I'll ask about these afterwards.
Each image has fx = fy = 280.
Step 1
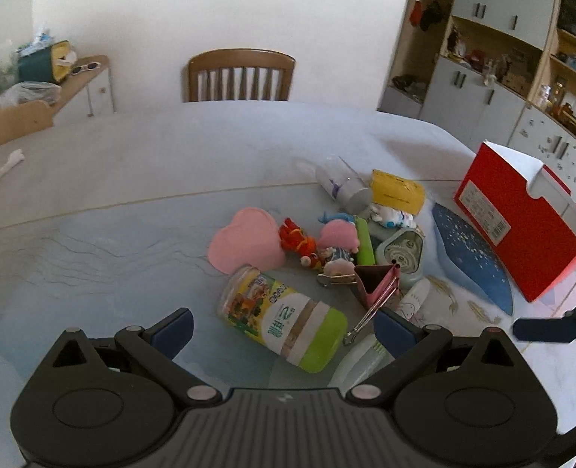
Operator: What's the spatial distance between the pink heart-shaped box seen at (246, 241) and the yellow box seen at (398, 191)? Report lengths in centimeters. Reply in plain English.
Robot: Somewhere around 19.5 centimeters.
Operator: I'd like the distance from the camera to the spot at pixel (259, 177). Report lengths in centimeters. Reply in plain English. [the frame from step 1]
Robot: It's roughly 33.2 centimeters from the lens.
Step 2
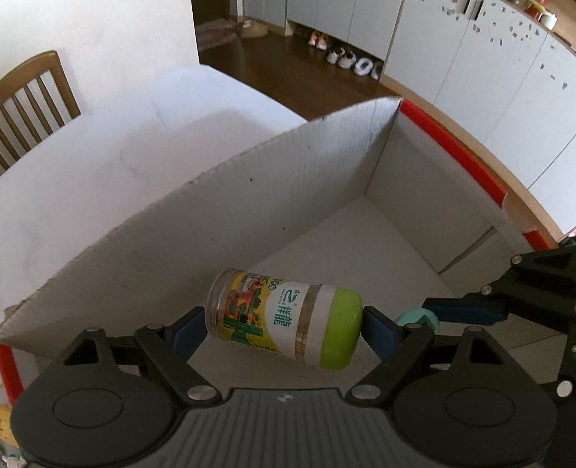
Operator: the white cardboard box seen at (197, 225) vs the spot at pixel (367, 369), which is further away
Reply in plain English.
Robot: The spot at pixel (367, 369) is the more distant one.
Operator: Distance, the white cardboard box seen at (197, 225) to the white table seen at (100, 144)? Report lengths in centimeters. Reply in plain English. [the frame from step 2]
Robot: Close to 24.8 centimeters.
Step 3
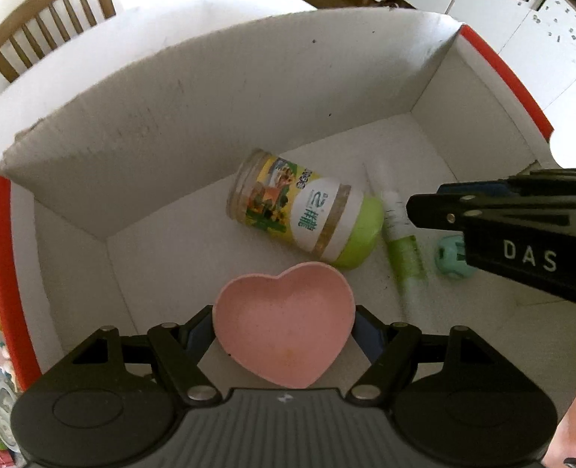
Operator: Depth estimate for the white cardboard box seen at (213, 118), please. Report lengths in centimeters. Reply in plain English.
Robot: The depth is 12.5 centimeters.
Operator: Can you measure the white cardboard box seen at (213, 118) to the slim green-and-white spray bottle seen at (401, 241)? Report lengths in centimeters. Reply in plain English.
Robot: Around 12.5 centimeters, point to point.
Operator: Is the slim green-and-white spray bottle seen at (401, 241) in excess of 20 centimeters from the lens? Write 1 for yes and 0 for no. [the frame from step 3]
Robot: 0
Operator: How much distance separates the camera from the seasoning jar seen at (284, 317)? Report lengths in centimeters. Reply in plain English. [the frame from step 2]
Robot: 13.0 centimeters.
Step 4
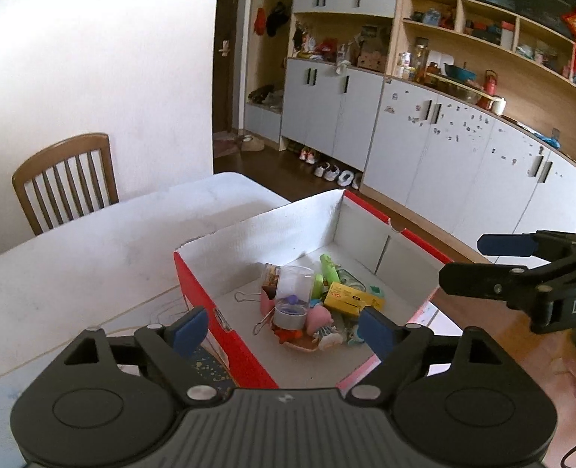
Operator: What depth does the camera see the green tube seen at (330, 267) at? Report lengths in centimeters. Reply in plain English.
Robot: Somewhere near 39.8 centimeters.
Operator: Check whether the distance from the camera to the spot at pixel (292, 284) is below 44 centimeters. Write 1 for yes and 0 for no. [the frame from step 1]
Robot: 1
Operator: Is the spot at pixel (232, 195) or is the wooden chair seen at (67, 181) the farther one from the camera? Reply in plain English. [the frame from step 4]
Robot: The wooden chair seen at (67, 181), I'd say.
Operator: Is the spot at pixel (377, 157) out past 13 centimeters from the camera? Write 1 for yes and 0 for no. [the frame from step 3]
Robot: 1
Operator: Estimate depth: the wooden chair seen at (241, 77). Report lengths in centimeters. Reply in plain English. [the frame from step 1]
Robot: 102.0 centimeters or so.
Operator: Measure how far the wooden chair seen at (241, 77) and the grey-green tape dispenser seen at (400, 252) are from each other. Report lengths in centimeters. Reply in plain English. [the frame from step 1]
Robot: Straight line: 105.9 centimeters.
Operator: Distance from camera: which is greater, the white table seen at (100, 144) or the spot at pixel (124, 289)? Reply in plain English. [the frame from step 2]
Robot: The white table seen at (100, 144) lies farther out.
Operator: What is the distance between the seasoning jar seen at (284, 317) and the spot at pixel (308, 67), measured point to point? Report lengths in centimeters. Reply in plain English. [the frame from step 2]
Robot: They're about 201.3 centimeters apart.
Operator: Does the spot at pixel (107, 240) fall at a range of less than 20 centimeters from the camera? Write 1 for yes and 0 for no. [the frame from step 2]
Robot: 1
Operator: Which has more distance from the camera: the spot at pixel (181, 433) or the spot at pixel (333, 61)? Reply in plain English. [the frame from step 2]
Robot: It's the spot at pixel (333, 61).
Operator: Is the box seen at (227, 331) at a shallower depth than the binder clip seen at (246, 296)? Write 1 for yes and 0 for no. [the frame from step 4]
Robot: 1
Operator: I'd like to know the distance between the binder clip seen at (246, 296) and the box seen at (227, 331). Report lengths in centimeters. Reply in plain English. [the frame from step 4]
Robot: About 15.0 centimeters, straight-line.
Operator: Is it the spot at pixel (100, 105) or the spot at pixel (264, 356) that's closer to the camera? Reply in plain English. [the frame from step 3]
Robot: It looks like the spot at pixel (100, 105) is nearer.
